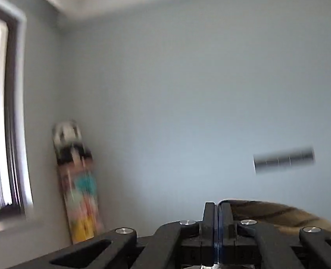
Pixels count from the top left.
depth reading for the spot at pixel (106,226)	213 cm
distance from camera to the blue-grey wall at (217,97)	203 cm
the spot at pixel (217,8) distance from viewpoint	208 cm
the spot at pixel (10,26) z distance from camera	182 cm
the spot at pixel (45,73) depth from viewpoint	208 cm
